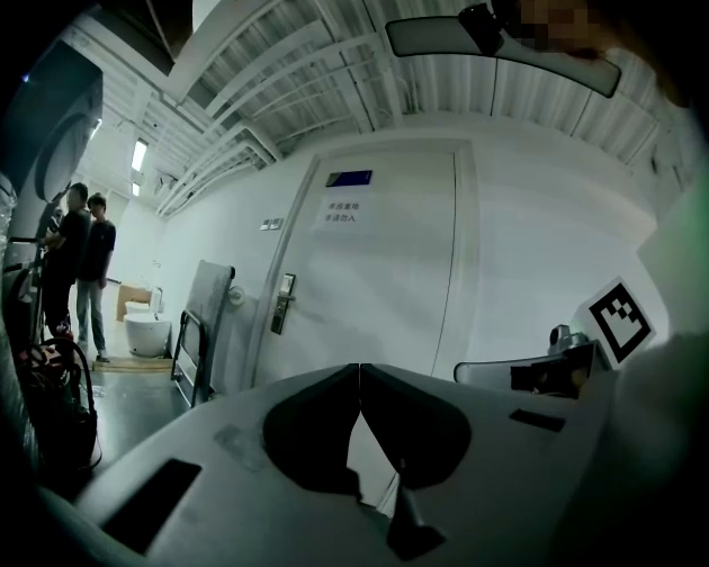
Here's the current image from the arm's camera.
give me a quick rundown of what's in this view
It's a fisheye view of a white-walled indoor space with exposed ducts and corrugated panels overhead. A closed door is straight ahead behind dark gripper jaws, with people standing off to the left. There's also a black-and-white square marker on the right.

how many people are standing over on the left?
Two people

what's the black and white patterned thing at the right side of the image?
It's a square fiducial marker, like an ArUco tag.

What distance separates the white paper notice at (342, 214) from the camera? Tell me briefly.
I'd say 873 millimetres.

